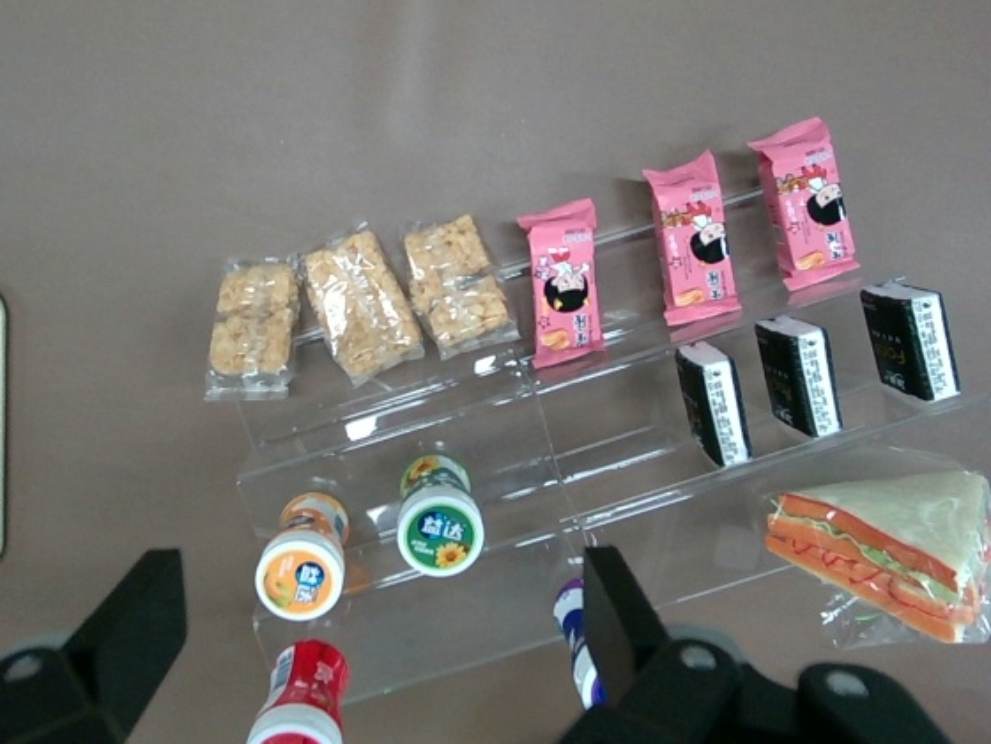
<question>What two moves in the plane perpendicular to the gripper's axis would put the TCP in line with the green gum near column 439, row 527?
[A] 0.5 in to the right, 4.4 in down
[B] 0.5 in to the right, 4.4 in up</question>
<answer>A</answer>
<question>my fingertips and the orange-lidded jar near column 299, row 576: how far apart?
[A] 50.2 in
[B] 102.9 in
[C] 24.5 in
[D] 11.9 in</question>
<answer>D</answer>
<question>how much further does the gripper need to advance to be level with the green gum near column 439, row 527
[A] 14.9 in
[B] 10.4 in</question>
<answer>B</answer>
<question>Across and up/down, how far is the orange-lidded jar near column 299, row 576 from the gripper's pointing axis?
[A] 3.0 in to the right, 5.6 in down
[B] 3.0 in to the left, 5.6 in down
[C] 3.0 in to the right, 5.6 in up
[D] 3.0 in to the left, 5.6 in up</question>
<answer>B</answer>
